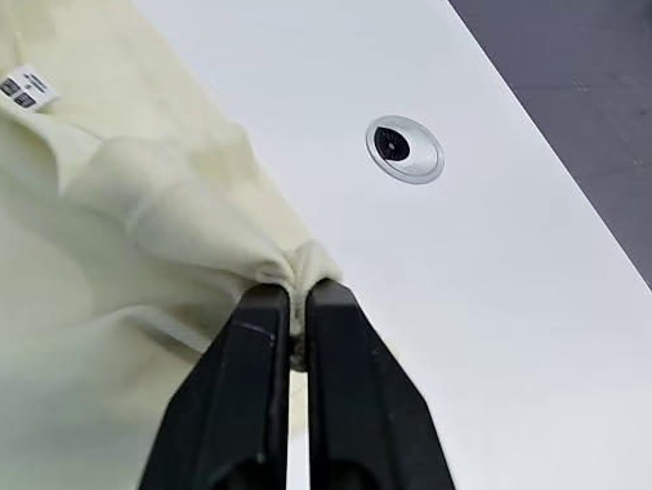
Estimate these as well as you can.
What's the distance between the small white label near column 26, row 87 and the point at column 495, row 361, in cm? Roughly 28.8cm in a straight line.
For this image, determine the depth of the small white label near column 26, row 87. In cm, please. The depth is 19.5cm.
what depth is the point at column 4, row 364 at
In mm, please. Depth: 142mm.
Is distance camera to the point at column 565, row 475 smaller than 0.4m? yes
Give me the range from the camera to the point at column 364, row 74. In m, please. The depth is 0.305m.
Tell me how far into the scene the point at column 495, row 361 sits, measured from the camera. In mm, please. Roughly 222mm.
